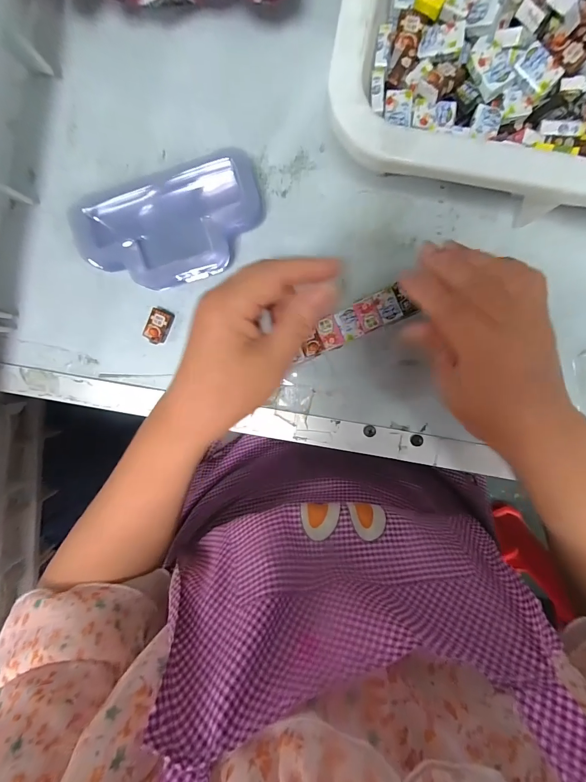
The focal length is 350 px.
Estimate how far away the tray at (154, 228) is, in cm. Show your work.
Opposite edges: (82, 258), (263, 197)
True size ≈ 14.7 cm
Apparent size = √((263 − 82)² + (258 − 197)²) = 191 px
Depth = focal length × true size ÷ apparent size = 350 × 14.7 ÷ 191 = 26.9 cm
